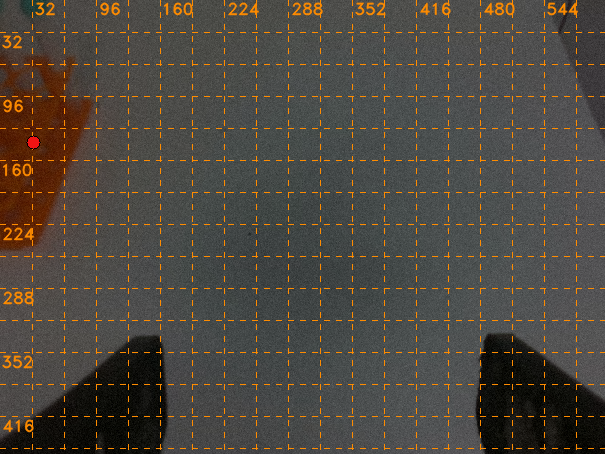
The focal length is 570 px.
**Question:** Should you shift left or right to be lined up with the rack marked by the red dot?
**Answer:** left

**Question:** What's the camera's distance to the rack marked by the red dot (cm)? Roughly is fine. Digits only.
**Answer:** 45

